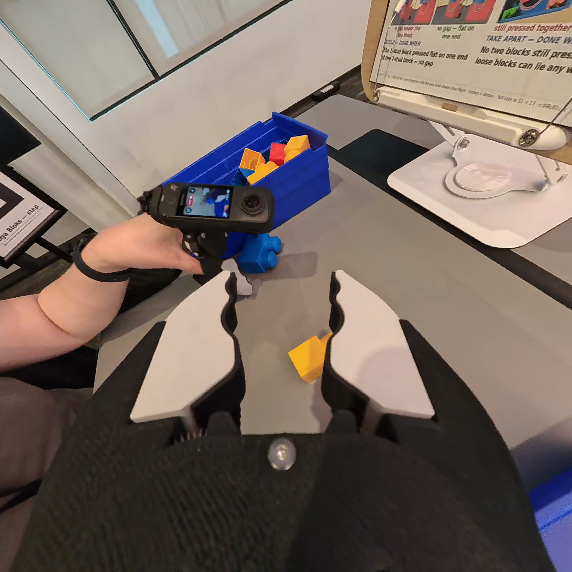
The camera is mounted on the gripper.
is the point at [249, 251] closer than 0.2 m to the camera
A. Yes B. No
B

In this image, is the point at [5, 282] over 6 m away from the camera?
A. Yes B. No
B

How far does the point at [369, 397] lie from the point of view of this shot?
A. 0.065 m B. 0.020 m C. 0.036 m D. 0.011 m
A

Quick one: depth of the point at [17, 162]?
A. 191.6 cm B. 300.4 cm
A

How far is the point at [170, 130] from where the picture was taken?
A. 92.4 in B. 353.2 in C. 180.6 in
A

